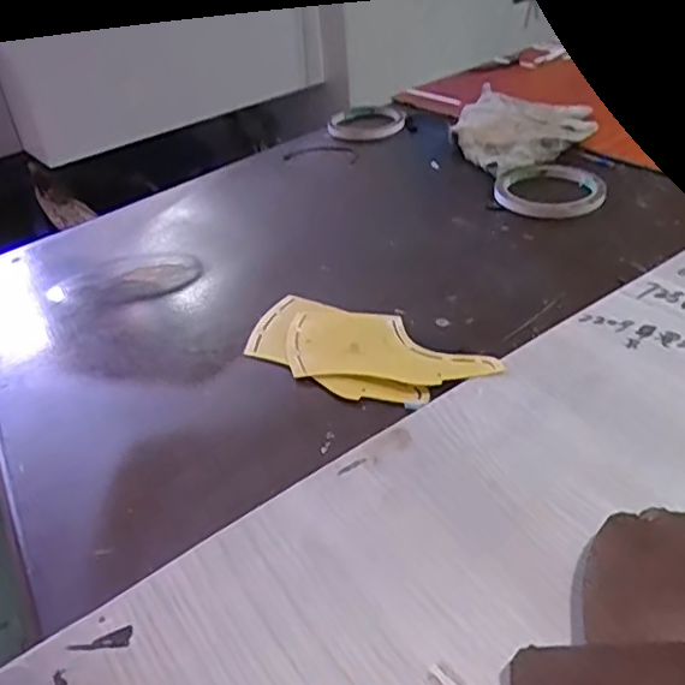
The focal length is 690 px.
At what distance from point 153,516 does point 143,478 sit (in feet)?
0.11

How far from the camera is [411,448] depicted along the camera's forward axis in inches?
14.58

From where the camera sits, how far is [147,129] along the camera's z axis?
5.122ft

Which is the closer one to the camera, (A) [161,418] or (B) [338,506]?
(B) [338,506]

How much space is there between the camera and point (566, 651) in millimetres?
267

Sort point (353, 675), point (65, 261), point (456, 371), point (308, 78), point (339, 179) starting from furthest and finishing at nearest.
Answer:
point (308, 78) > point (339, 179) > point (65, 261) > point (456, 371) > point (353, 675)

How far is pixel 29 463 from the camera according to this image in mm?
405

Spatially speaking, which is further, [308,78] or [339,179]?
[308,78]

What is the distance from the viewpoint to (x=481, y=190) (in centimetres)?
63.8

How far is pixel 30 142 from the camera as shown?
4.797 ft

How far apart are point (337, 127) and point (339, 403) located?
48.6 cm

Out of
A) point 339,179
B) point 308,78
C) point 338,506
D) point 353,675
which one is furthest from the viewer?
point 308,78

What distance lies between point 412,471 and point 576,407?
0.10m

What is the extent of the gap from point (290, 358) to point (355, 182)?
0.33 metres

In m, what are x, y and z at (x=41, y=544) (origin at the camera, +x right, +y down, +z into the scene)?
(-0.158, 0.106, 0.360)

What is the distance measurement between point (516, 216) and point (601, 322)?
0.583 ft

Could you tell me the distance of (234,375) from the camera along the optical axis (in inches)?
17.09

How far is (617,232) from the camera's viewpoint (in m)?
0.55

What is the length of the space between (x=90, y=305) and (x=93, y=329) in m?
0.03

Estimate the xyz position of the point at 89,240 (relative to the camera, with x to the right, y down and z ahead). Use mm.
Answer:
(-233, -94, 633)

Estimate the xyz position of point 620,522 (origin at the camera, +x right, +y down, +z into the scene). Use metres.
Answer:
(0.126, 0.081, 0.311)

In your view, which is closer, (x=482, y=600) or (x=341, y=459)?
(x=482, y=600)

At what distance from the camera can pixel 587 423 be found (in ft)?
1.21
